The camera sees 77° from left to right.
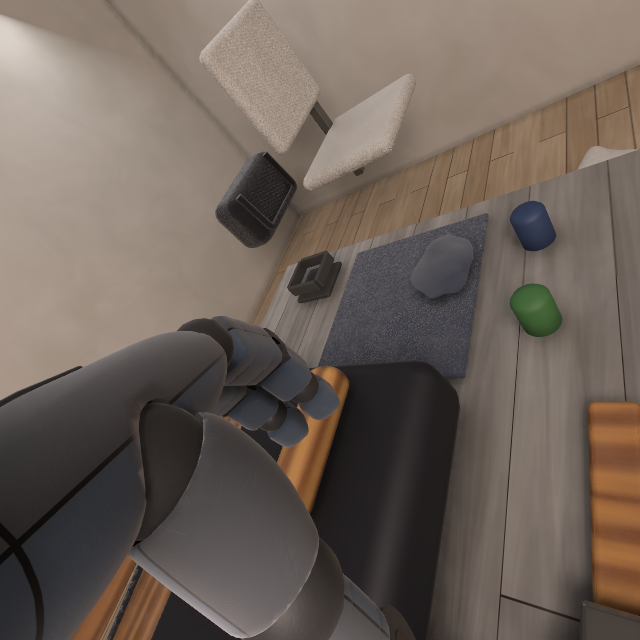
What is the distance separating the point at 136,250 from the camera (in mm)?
2307

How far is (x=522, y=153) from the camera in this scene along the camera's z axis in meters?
2.009

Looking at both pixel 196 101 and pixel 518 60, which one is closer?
pixel 518 60

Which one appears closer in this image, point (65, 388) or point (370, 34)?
point (65, 388)

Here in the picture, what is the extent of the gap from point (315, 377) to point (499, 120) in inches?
101.46

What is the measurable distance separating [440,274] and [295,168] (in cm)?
252.0

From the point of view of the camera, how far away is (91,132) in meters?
2.211

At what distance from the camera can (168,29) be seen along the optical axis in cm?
240.0

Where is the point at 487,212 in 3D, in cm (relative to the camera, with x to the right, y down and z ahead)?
(32.9, -21.1, 78.2)

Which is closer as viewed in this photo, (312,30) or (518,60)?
(518,60)

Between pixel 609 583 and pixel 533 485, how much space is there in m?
0.111

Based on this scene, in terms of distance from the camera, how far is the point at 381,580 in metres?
0.398

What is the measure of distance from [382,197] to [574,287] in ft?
7.294

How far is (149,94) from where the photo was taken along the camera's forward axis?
2499mm

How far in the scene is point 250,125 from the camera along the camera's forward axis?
2784mm

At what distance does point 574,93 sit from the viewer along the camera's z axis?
202.3 cm

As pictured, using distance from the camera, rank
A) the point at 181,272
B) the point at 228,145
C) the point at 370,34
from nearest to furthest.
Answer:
the point at 370,34 < the point at 181,272 < the point at 228,145

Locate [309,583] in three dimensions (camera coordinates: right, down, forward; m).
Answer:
(-0.002, 0.050, 0.075)

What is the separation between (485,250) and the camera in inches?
28.61

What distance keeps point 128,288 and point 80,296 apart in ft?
0.821

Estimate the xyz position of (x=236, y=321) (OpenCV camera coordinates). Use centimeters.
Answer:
(-2.8, 0.1, 13.4)

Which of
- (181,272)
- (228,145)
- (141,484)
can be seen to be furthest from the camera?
(228,145)

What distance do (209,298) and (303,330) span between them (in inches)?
71.35
